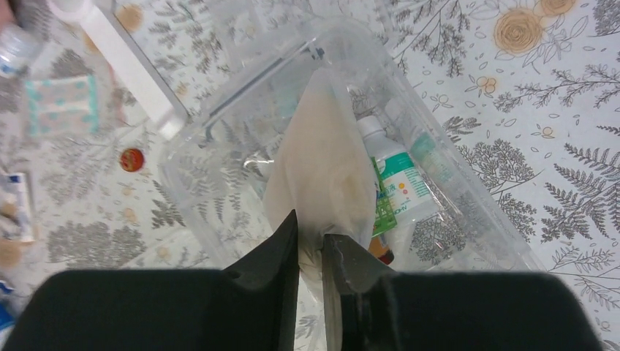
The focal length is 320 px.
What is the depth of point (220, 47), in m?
0.33
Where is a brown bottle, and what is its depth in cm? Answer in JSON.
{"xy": [379, 248], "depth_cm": 25.8}
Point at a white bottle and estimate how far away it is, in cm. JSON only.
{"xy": [414, 206], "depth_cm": 24.7}
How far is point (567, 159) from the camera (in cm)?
27.8
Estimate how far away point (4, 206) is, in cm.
38.0
